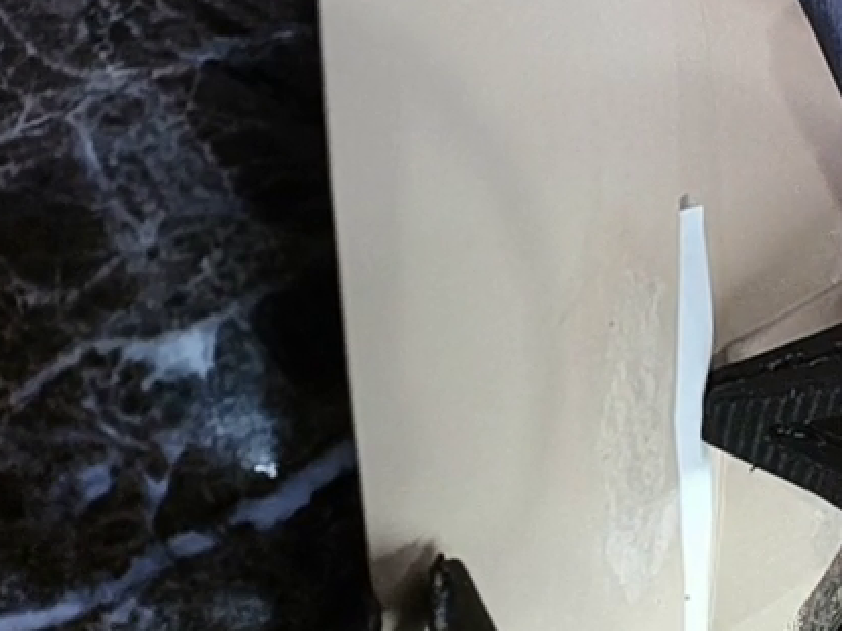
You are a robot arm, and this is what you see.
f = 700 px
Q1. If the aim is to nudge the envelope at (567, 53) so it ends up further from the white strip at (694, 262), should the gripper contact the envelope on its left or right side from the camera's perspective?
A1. Right.

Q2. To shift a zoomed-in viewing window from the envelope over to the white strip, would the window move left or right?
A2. Right.

